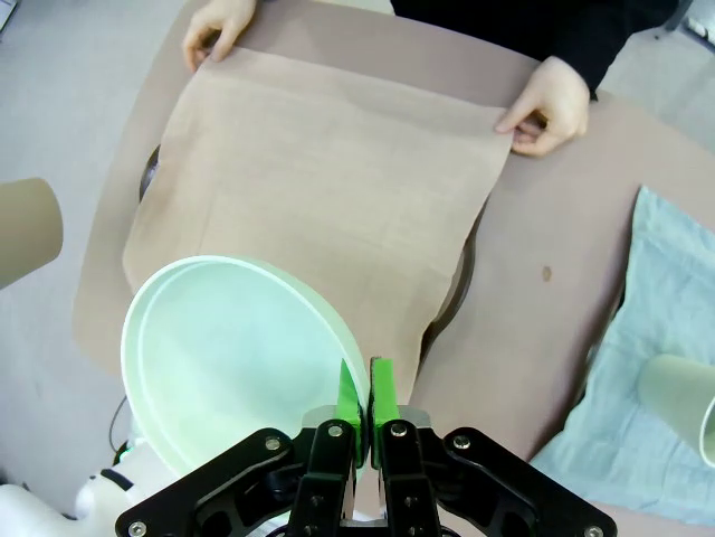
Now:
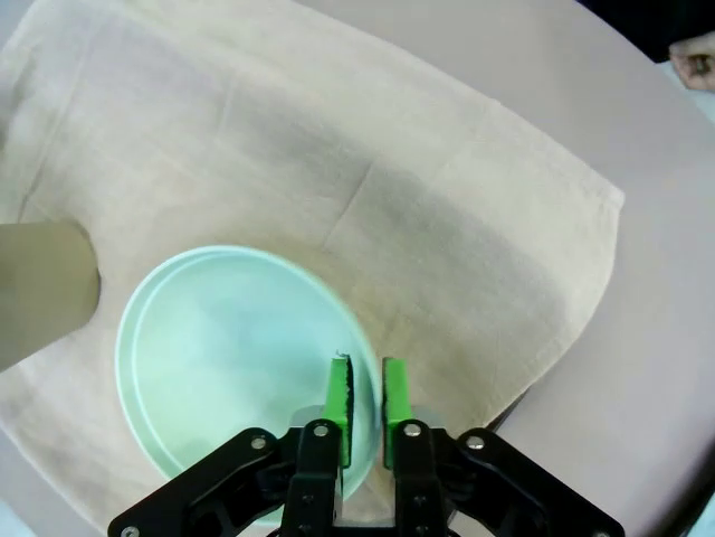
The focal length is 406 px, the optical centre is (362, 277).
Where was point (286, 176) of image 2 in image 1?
[366, 146]
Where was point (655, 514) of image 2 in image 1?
[604, 280]
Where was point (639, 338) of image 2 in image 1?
[543, 179]
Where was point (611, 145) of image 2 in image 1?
[502, 100]
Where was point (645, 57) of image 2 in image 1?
[512, 53]
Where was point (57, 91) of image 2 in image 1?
[223, 132]
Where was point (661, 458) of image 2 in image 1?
[588, 241]
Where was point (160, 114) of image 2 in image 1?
[297, 133]
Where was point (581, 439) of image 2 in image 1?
[531, 233]
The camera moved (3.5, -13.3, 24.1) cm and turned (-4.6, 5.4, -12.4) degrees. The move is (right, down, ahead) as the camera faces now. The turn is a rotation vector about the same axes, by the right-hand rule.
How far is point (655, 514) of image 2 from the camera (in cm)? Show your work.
In image 1: (604, 280)
Lens distortion: too large to triangulate
Depth by eye: about 18.6 cm
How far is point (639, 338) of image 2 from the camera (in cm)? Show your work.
In image 1: (543, 179)
Lens distortion: too large to triangulate
Depth by eye: about 18.1 cm
